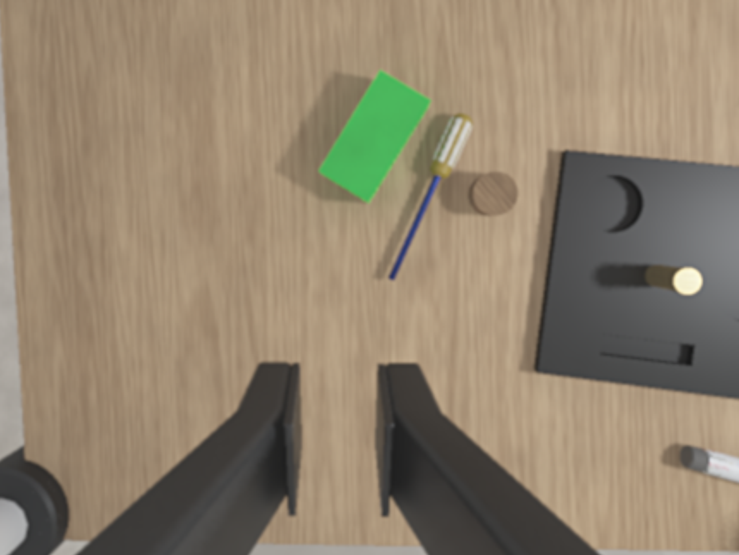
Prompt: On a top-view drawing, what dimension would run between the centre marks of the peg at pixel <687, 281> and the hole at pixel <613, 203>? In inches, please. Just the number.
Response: 2.4

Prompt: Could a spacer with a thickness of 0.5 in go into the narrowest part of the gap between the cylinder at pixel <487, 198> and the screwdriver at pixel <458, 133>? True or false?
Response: True.

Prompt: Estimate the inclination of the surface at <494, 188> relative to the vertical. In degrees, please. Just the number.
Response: 90

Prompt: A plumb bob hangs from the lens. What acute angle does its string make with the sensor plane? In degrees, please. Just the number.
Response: 84

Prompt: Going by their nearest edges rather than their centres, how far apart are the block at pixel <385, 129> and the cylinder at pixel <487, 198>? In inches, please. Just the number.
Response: 2.3

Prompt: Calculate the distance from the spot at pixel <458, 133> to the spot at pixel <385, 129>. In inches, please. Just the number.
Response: 2.1

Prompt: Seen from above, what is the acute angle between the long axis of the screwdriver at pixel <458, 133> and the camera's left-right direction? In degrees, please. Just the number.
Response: 66

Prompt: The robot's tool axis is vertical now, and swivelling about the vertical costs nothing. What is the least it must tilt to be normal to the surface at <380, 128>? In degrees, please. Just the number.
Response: 0

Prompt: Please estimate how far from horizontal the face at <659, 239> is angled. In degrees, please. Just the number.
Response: 0

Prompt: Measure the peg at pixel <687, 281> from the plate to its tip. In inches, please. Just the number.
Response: 1.5

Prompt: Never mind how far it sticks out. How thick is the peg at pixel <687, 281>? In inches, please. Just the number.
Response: 0.6

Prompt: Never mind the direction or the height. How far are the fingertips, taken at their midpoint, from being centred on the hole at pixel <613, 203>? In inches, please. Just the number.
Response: 7.3

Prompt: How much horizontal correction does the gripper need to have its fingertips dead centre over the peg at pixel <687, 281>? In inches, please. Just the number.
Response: 8.2

